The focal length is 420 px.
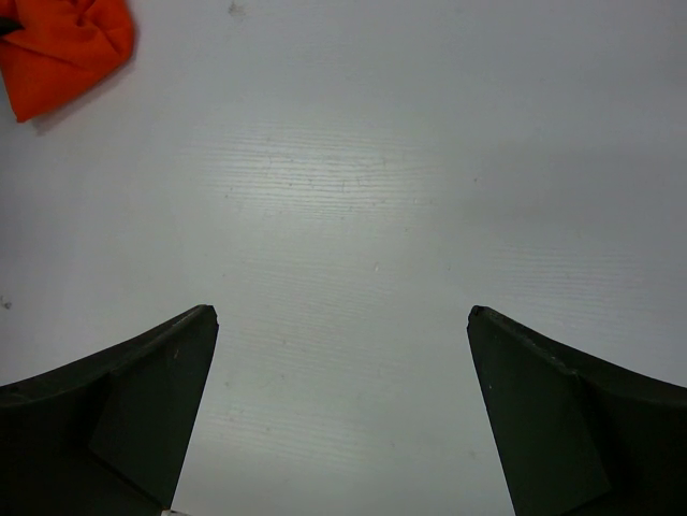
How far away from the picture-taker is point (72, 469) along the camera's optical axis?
0.073 m

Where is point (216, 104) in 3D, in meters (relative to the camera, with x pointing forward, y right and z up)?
(0.378, -0.111, 0.136)

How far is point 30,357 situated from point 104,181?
17.9 centimetres

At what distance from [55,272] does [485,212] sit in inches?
15.39

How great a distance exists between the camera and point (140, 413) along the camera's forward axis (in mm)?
96

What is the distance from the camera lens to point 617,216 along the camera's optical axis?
0.941 ft

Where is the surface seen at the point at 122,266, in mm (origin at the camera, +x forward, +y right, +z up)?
(380, -196, -9)

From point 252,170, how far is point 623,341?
303 mm

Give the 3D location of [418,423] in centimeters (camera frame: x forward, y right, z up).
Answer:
(30.1, 5.6, -11.9)

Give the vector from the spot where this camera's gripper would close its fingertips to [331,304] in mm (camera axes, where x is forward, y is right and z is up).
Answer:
(179, -7, -17)

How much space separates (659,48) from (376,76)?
202 millimetres

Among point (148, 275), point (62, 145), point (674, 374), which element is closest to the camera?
point (674, 374)

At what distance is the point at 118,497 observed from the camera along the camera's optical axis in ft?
0.286

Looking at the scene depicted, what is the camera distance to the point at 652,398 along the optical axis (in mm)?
65

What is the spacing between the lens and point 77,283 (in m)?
0.390

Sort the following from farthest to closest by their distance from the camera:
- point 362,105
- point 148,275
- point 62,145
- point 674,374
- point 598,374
point 62,145 → point 148,275 → point 362,105 → point 674,374 → point 598,374

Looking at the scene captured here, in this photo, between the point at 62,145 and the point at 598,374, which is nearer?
the point at 598,374

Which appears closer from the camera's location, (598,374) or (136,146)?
(598,374)

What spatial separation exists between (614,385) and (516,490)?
4.8 centimetres

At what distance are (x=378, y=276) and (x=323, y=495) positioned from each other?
0.166m

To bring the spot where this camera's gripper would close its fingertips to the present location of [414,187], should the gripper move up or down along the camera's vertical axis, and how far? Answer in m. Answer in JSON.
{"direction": "up", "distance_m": 0.073}

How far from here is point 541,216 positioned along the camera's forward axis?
299 millimetres

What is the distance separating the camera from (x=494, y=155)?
0.313 m

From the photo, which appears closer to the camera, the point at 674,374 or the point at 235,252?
the point at 674,374

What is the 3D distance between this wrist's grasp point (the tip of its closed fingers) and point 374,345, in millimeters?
175

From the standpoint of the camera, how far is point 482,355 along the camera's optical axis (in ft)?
0.434

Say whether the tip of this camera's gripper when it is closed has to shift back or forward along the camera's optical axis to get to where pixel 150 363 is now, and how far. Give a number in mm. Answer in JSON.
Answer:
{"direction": "back", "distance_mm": 48}
